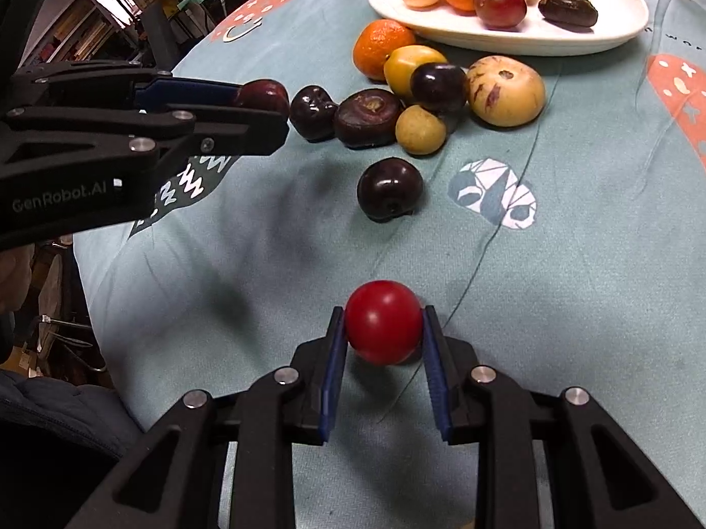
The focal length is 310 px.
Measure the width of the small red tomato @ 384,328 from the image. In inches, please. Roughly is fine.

1 in

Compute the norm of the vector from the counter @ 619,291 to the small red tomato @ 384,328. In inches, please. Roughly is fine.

4 in

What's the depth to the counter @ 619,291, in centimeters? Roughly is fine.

11 cm

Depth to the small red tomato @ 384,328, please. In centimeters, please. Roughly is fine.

10 cm

